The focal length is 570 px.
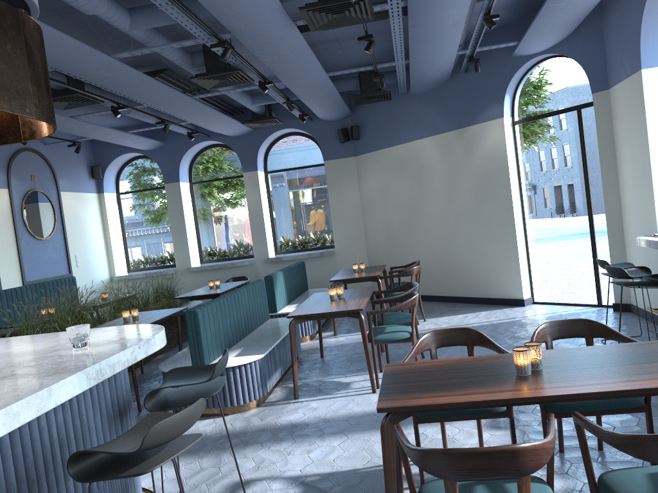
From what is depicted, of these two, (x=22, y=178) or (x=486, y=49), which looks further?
(x=22, y=178)

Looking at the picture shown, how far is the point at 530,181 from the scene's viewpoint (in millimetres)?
7989

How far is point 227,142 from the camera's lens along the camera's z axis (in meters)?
11.0

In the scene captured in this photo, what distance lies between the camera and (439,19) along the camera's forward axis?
220 inches

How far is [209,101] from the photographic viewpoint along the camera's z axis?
393 inches

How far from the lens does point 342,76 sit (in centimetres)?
947

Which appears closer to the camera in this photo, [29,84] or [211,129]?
[29,84]

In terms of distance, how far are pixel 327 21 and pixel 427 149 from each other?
14.1 feet

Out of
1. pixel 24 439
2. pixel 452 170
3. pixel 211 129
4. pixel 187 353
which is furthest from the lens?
pixel 211 129

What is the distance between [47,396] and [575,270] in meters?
7.06

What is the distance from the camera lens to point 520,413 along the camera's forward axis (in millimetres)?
4131

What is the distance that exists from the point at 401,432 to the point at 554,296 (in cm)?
640

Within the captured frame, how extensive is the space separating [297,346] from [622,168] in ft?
14.1

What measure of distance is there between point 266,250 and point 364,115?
10.3ft

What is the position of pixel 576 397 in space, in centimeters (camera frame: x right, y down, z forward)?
(98, 60, 227)

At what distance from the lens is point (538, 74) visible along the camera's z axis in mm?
7683

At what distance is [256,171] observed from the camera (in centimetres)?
1093

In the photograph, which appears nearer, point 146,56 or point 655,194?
point 655,194

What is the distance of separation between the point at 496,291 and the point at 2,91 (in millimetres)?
7276

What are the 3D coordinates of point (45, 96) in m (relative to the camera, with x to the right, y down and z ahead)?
(-1.37, -0.73, 2.76)

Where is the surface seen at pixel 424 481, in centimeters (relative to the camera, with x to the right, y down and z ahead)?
(54, 132, 321)

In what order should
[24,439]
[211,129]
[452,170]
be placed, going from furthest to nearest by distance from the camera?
[211,129] > [452,170] > [24,439]

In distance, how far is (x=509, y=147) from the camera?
802 cm
